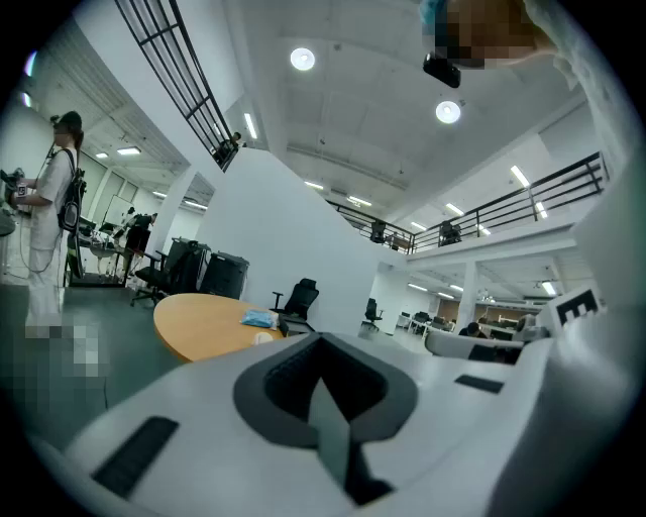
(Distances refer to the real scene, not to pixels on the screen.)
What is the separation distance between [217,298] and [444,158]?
20.846ft

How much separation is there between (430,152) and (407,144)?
2.758 ft

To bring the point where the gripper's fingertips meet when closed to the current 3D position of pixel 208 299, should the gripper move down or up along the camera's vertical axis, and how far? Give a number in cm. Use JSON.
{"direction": "down", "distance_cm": 24.3}

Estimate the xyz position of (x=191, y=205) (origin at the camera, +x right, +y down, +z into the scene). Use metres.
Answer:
(-4.715, -1.887, 4.270)

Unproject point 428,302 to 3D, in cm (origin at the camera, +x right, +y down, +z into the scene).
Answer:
(564.4, 238.1, 707.7)

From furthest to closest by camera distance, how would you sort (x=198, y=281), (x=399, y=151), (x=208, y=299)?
1. (x=399, y=151)
2. (x=198, y=281)
3. (x=208, y=299)

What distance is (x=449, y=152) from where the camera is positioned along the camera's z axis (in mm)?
3319

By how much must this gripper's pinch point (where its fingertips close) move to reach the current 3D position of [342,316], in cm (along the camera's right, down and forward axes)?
(36.4, 107.6, 270.8)

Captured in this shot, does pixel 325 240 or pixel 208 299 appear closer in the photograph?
pixel 208 299

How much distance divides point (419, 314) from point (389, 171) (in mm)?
6866

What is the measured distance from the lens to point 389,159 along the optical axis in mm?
4764

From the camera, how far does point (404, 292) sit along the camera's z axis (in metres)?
5.787

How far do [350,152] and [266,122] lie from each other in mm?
3157

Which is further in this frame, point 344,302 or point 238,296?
point 344,302

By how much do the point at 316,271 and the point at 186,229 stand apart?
5313 millimetres

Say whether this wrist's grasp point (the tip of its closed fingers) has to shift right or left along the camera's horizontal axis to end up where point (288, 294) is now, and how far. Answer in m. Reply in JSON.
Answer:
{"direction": "left", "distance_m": 0.655}

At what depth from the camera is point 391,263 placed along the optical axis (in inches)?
184.58

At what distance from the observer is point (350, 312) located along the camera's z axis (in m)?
2.851

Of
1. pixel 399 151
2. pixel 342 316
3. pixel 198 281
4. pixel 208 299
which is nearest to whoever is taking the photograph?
pixel 208 299

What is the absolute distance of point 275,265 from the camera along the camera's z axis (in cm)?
273.9

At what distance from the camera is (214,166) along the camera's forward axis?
2408mm

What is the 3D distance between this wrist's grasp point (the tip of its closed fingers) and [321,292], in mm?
2769

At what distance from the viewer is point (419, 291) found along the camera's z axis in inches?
278.78

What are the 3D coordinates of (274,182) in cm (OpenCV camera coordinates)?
(-103.2, -159.3, 291.3)

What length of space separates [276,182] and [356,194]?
5296 millimetres

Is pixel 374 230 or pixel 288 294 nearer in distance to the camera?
pixel 288 294

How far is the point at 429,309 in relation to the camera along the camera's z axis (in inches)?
277.19
